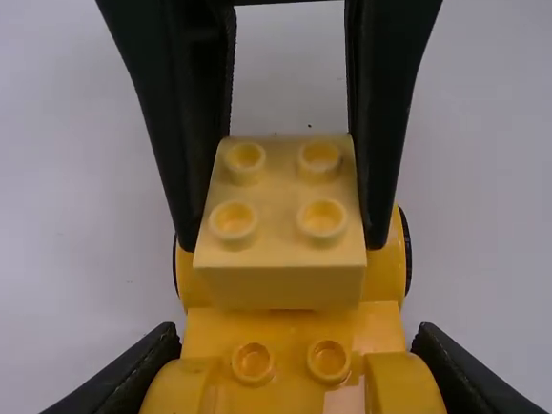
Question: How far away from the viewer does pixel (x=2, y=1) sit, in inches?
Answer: 10.5 in

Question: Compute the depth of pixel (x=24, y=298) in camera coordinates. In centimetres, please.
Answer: 11.9 cm

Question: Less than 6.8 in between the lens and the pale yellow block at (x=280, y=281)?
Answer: Yes

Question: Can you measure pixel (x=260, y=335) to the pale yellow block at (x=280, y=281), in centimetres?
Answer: 1.9 cm

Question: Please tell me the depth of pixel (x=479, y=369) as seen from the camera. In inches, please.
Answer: 2.6 in

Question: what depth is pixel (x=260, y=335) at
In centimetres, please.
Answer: 8.8 cm

